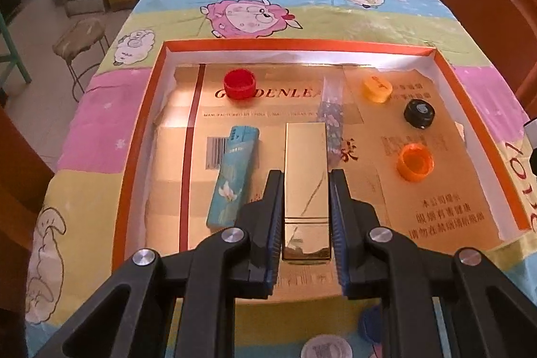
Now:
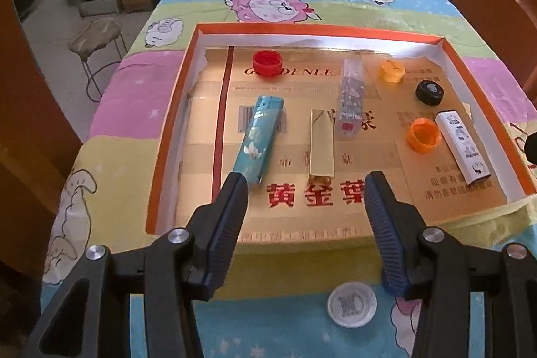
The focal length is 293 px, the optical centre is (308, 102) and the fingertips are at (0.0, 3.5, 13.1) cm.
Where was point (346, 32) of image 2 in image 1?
[327, 45]
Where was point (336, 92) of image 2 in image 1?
[314, 116]
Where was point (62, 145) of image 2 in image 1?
[31, 180]
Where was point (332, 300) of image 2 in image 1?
[306, 350]
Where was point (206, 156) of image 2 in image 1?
[173, 196]
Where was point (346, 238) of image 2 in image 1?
[321, 285]
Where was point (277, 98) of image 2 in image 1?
[251, 129]
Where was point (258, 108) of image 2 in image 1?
[232, 141]
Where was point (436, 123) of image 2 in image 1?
[426, 148]
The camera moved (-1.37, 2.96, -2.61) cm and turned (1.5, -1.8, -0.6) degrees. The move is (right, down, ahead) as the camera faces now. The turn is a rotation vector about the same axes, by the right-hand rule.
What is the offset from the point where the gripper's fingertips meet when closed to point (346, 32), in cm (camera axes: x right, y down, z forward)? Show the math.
Match in image 1: (327, 45)
Lens distortion: too large to triangulate
Depth by eye ~ 32.2 cm
Right of the camera ~ 4.4 cm
Down from the camera ~ -8.0 cm
From the fingertips = (right, down, depth) - fingertips = (4.4, -8.0, 32.2) - (0.0, 3.5, 13.1) = (4.4, -11.5, 19.1) cm
Between the fingers? no
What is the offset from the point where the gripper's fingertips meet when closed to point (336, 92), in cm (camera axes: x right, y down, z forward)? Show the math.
Match in image 1: (314, 116)
Lens distortion: small
Without the rotation = (314, 116) rotated by (-1.5, 1.8, 0.6) degrees = (323, 124)
Disparity in y = 124 - 92 = 32 px
Pixels from centre = 124 - 102 = 22 px
Depth = (focal length * move down - pixels from centre * move ahead) / disparity = (293 * 2.96 - 22 * (-2.61)) / 32 = (867.28 - (-57.42)) / 32 = 924.7 / 32 = 28.9 cm
Right of the camera = (x - centre x) * depth / focal length = (336 - 308) * 28.9 / 293 = 2.8 cm
Down from the camera = (y - centre y) * depth / focal length = (92 - 102) * 28.9 / 293 = -1.0 cm
From the fingertips = (right, down, depth) - fingertips = (2.8, -1.0, 28.9) - (0.0, 3.5, 13.1) = (2.8, -4.5, 15.8) cm
Between the fingers? no
